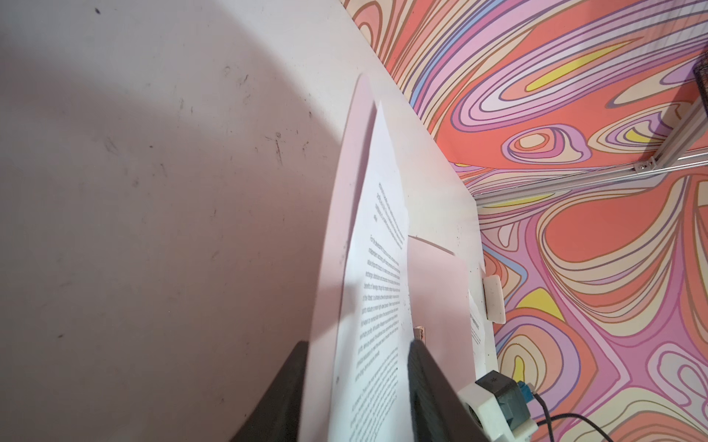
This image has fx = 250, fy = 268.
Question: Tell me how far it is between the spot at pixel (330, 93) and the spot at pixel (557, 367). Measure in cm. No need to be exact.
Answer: Straight line: 89 cm.

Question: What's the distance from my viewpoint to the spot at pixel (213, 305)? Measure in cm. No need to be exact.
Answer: Its depth is about 12 cm.

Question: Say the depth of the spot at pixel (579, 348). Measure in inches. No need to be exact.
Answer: Maybe 26 in.

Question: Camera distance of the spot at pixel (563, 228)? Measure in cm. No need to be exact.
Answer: Somewhere near 75 cm.

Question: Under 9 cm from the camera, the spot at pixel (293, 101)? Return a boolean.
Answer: False

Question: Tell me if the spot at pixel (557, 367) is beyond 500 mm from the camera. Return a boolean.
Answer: True

